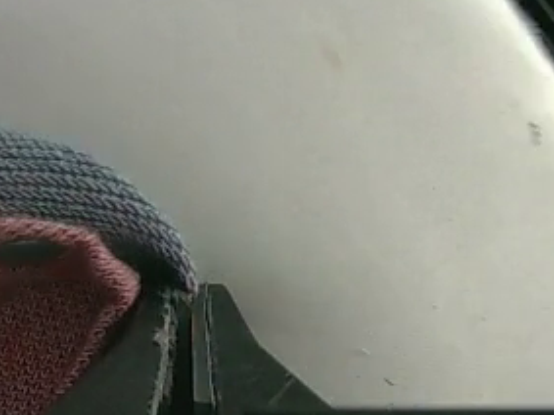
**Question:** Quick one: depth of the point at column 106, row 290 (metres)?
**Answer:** 0.137 metres.

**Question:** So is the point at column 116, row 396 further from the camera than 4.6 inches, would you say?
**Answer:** No.

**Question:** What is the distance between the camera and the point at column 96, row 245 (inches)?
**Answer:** 5.3 inches.

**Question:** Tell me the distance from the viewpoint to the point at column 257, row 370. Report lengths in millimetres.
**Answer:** 96 millimetres.

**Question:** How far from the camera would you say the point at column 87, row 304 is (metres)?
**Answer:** 0.138 metres.

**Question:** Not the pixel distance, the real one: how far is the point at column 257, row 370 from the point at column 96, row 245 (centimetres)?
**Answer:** 5.0 centimetres.

